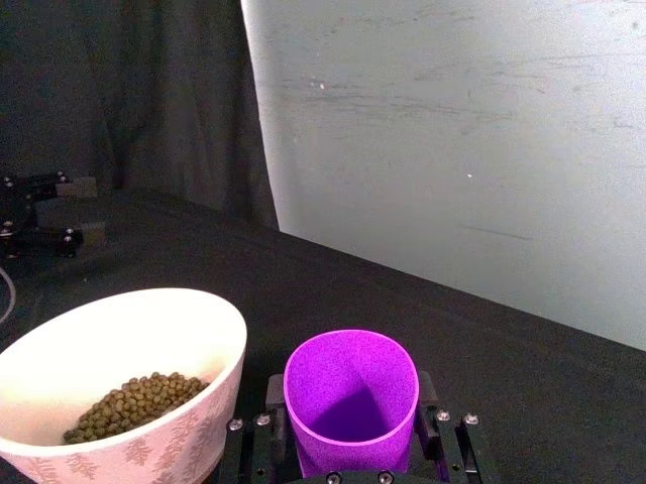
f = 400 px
- depth order the point at (258, 146) vs the point at (480, 108) - farther: point at (258, 146)
- depth order the point at (491, 26) vs the point at (236, 336) - farther: point at (491, 26)
- depth order the point at (355, 381) vs the point at (130, 422) - farther: point at (130, 422)
- the point at (187, 337) distance from lens (inches): 10.9
- Euclidean the point at (130, 422)–the point at (480, 108) (inches): 23.8
